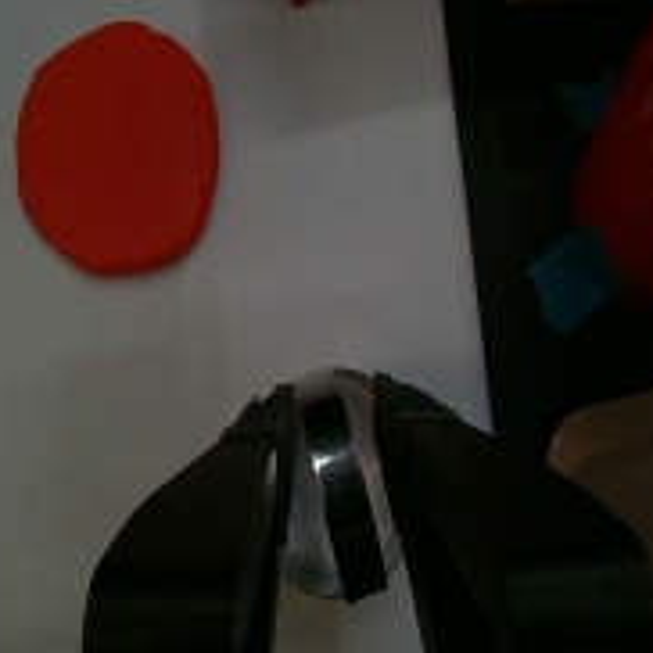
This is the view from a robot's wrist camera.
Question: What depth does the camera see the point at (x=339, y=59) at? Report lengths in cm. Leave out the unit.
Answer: 22.3

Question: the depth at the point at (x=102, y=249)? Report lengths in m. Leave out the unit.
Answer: 0.202

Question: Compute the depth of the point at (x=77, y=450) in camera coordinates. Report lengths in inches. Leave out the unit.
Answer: 8.0

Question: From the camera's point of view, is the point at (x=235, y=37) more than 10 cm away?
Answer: yep

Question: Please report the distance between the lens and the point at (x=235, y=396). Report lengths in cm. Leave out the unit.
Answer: 20.5

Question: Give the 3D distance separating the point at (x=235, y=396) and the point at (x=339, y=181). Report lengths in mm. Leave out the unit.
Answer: 73

